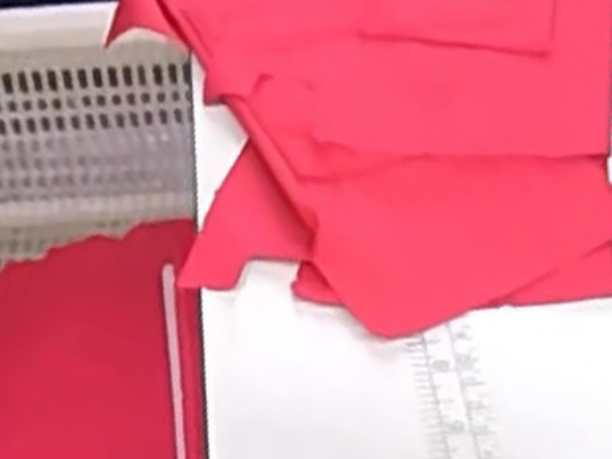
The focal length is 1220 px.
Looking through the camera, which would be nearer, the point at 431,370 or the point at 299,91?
the point at 431,370

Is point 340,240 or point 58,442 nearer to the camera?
point 340,240

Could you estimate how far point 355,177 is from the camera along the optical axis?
44.8cm

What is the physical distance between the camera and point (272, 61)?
0.500 meters

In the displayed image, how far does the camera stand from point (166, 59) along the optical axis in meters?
0.763

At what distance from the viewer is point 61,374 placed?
695mm

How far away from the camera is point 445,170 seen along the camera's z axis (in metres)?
0.455

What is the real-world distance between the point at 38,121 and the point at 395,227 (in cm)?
41.1

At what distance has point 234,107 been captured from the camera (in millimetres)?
481

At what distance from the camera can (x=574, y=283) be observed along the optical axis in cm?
41.2

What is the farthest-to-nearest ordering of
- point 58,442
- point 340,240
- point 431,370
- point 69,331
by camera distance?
point 69,331, point 58,442, point 340,240, point 431,370

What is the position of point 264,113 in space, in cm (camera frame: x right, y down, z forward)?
(-1.6, -4.5, 47.5)

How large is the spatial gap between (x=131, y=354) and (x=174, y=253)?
7.7 cm

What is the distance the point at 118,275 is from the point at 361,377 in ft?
1.233

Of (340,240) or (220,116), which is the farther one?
(220,116)

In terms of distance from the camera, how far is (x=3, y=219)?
80.6 centimetres

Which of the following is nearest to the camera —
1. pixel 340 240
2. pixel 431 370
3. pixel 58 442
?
pixel 431 370

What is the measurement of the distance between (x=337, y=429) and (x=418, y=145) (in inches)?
5.28

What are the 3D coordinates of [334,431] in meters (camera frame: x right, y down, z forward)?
(0.009, 0.062, 0.371)

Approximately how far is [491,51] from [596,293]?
14.0 cm

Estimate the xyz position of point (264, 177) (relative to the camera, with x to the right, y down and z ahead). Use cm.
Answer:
(-1.5, -1.9, 45.3)

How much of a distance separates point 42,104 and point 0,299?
0.127 m

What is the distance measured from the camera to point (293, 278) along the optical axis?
1.370ft
